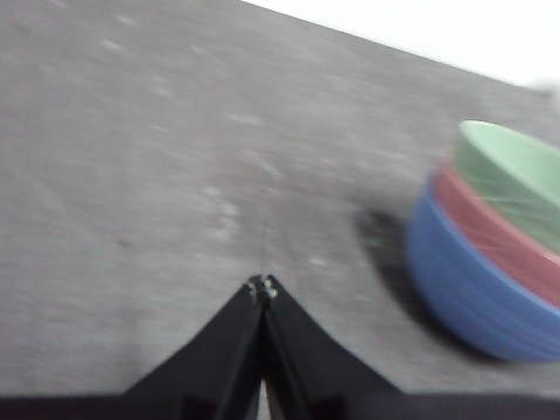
1. Should the end effector go left or right so it's aligned with the blue bowl at 482,305?
Confirmed: right.
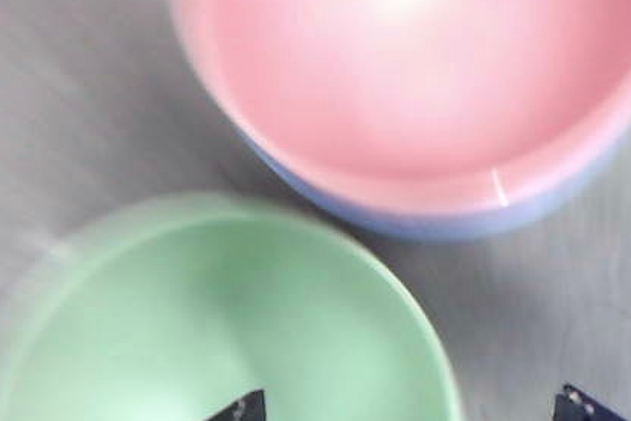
2. Should the end effector go left or right so it's aligned with the green bowl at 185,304?
Confirmed: left.
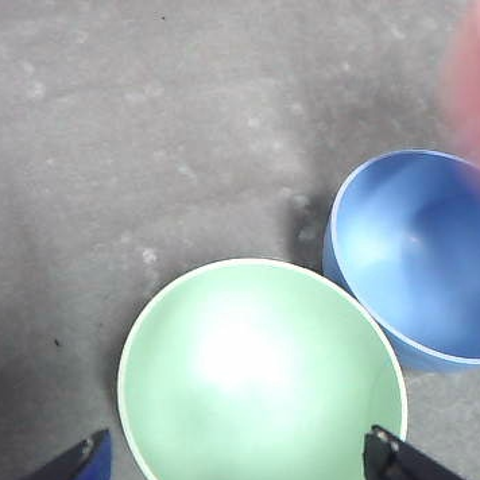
3. Should the end effector go left or right so it's aligned with the blue bowl at 449,262?
Confirmed: right.
